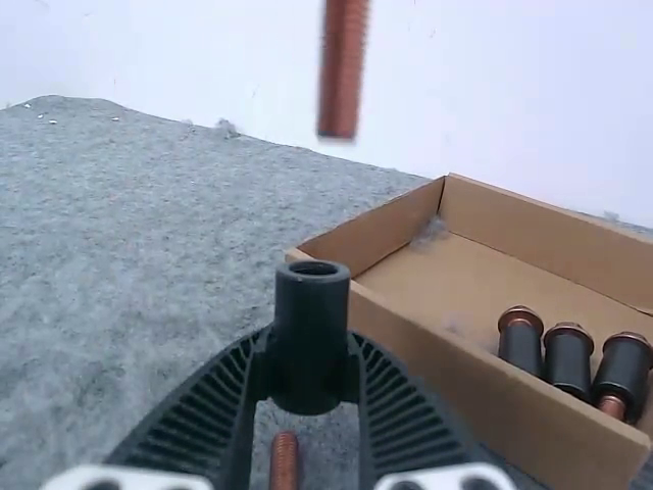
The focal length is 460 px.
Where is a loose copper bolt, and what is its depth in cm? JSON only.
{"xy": [283, 457], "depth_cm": 16.7}
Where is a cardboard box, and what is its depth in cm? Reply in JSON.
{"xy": [464, 277], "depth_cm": 28.7}
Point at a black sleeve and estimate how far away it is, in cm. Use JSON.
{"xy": [311, 327], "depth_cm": 11.2}
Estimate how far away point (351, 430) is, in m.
0.182
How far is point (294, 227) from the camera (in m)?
0.337
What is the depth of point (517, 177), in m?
0.424
